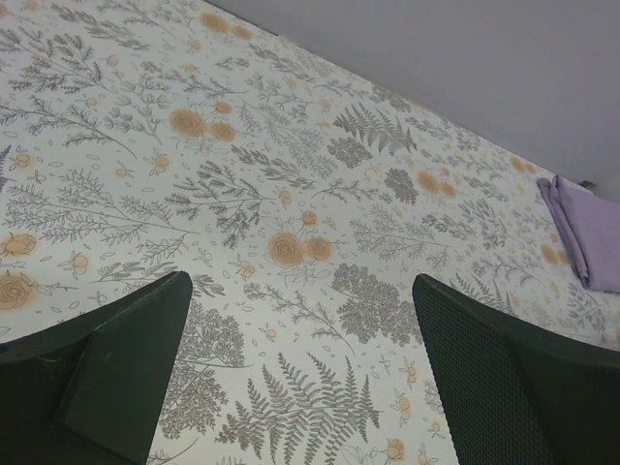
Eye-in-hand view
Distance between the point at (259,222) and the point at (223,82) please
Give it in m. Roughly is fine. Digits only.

0.20

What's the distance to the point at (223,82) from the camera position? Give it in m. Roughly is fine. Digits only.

0.48

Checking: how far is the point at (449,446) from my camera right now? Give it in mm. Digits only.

383

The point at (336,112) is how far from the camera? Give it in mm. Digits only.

558

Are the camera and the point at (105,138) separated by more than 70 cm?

no

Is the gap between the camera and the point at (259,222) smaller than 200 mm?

no

